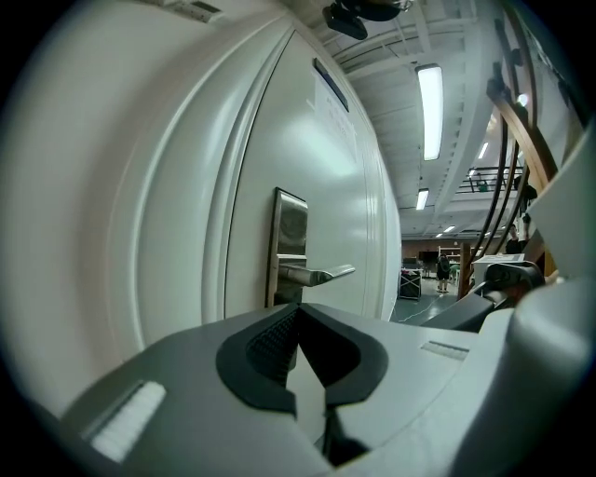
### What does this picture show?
A wide-angle view past a gripper with black fingers shows a pale door with a metal lever handle, and to the right a large workshop-like room with ceiling lights and a person in the distance.

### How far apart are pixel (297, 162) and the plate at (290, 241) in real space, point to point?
about 14.6 centimetres

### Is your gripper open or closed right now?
It looks partly open, with a gap between the black fingers that narrows towards their tips.

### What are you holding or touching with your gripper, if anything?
I don't appear to be holding anything; there's no object visible between the fingers.

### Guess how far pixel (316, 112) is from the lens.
about 29.8 centimetres

